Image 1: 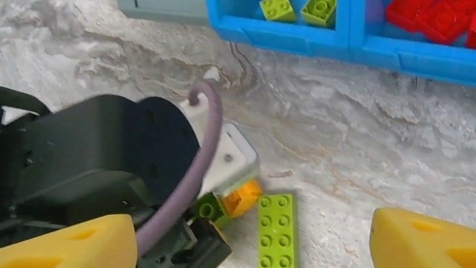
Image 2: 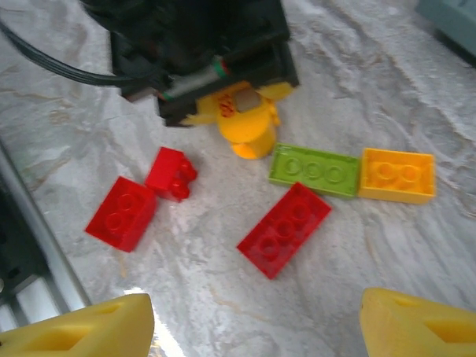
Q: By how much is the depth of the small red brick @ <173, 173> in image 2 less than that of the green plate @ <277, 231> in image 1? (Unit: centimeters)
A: 10.2 cm.
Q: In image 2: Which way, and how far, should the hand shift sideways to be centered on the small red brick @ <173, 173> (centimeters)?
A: Left 5.7 cm.
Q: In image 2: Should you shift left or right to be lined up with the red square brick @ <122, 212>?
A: Left.
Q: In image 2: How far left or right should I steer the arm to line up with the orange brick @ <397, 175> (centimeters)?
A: Right 10.0 cm.
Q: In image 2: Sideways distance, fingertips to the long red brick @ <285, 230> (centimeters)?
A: Right 2.2 cm.
